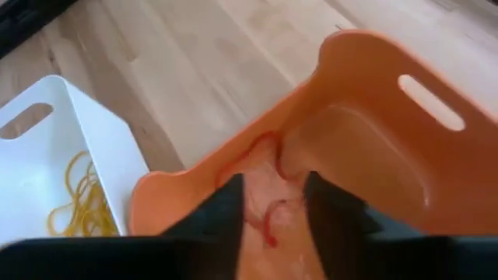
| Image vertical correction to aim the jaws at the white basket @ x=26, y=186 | down |
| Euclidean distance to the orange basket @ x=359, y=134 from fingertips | 0.14 m |
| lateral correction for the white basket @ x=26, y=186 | left 0.26 m |
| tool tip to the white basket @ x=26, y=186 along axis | 0.14 m |
